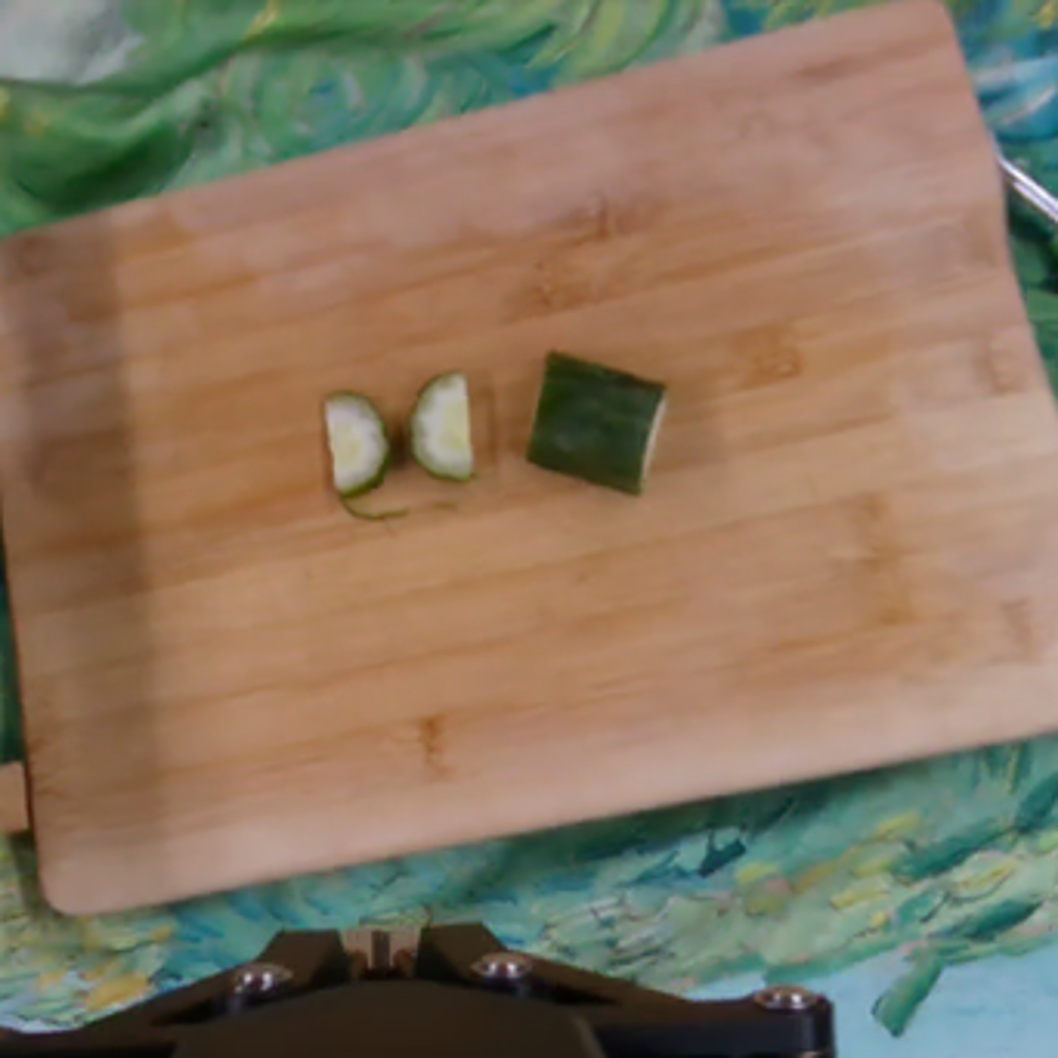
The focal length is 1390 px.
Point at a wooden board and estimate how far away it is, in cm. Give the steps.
Pixel: (332, 691)
Endpoints: (11, 556), (1037, 355)
Apparent size = sqrt((1037 - 11)^2 + (556 - 355)^2) = 1046 px
True size: about 33.1 cm
Distance = focal length * true size / apparent size = 1390 * 33.1 / 1046 = 44.0 cm
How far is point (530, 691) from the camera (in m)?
0.43
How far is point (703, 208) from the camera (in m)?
0.45
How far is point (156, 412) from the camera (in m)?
0.47
